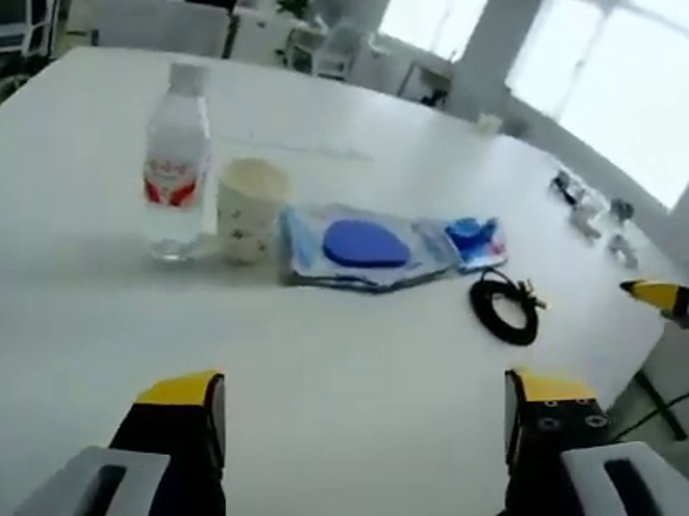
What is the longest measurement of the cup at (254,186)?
Approx. 3.9 in.
